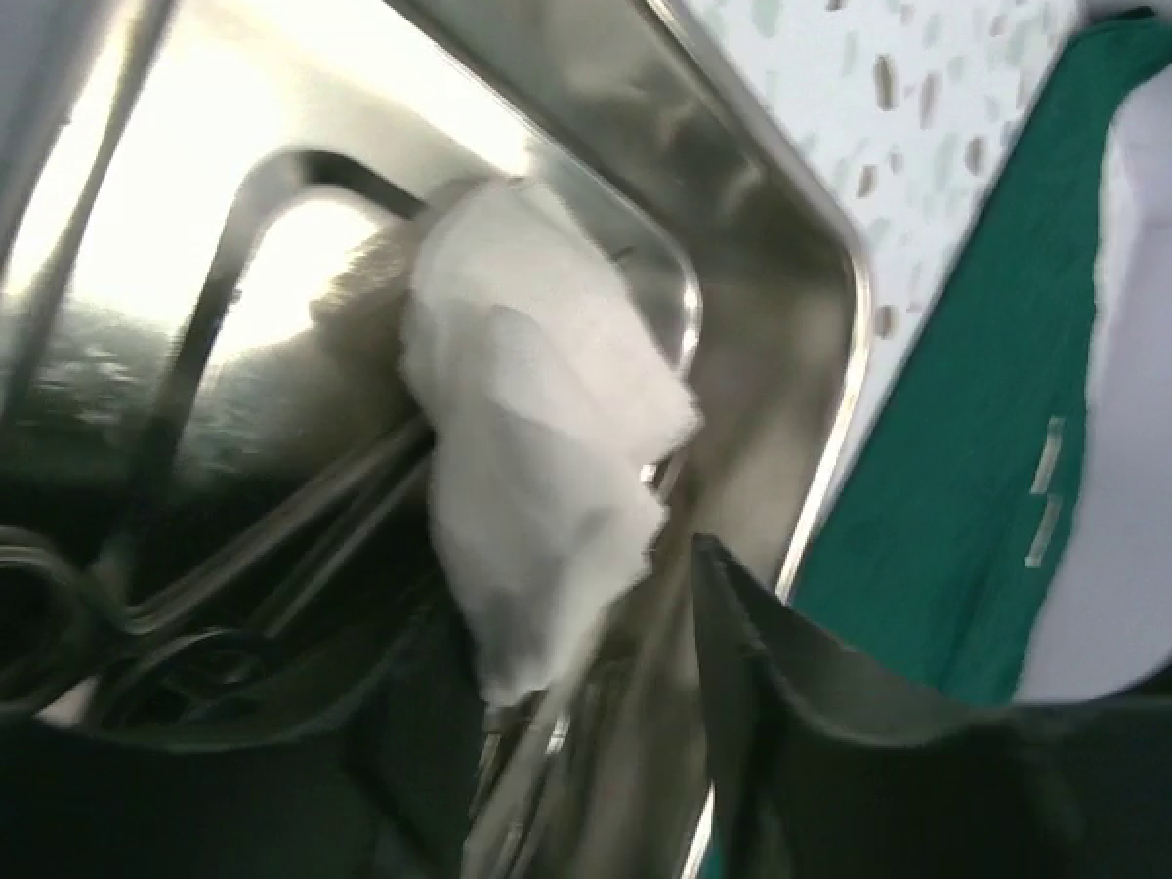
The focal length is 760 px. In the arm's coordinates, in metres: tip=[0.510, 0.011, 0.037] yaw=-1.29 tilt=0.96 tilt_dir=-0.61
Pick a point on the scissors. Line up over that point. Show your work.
Scissors: pixel (71, 633)
Going straight down, the gripper lands at: (595, 542)
Gap right in the image ≈ -0.080 m
Gap up in the image ≈ 0.009 m, after correcting for the viewing angle (in raw pixels, the point is below the landing spot)
Image right, in the arm's axes = (cos(yaw), sin(yaw)) = (cos(-1.29), sin(-1.29)) = (0.277, -0.961)
Image up, in the arm's axes = (-sin(yaw), cos(yaw)) = (0.961, 0.277)
Move = gap right × image right + gap up × image up = -0.080 × (0.277, -0.961) + 0.009 × (0.961, 0.277) = (-0.014, 0.079) m
New position = tip + move = (0.510, 0.011) + (-0.014, 0.079) = (0.496, 0.090) m
Distance to move = √((-0.014)² + 0.079²) = 0.080 m
Lined up to begin with (within 0.02 m)? 0.080 ≥ 0.02, so no
